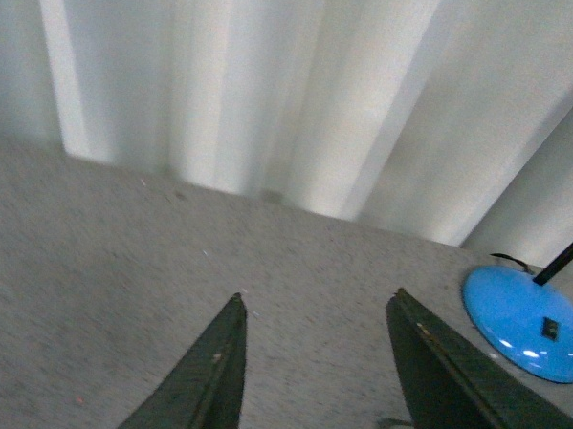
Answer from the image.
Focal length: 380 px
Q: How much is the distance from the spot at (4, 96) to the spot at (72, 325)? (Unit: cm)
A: 28.5 centimeters
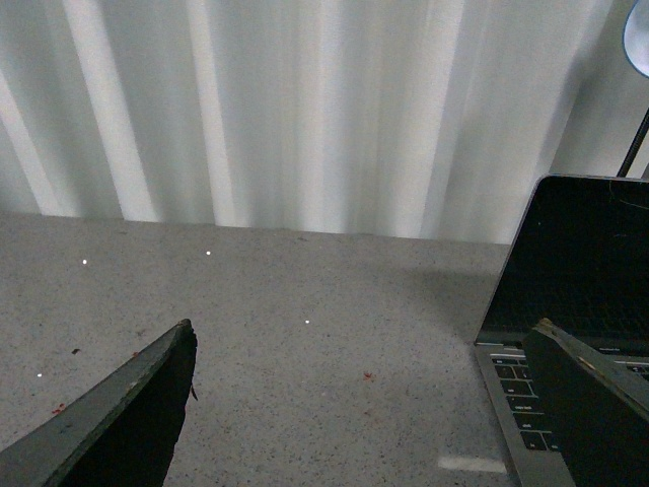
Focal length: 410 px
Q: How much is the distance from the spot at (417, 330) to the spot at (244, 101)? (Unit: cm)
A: 38.2 centimeters
